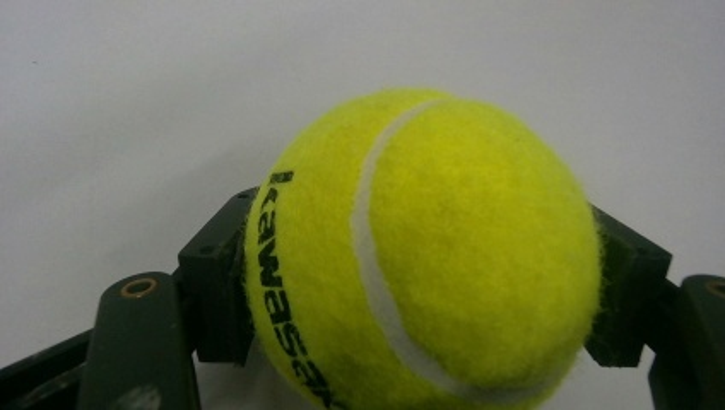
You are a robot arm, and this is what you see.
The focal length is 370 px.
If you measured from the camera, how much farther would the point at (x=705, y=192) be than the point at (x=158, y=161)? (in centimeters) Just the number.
2.8

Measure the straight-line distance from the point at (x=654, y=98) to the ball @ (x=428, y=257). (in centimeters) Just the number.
17.4

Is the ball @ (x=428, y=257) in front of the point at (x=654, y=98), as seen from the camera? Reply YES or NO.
YES

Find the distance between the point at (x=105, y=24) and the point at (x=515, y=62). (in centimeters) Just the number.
15.7

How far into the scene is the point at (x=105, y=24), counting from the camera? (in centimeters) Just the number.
13.1

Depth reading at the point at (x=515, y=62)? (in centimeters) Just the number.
15.3

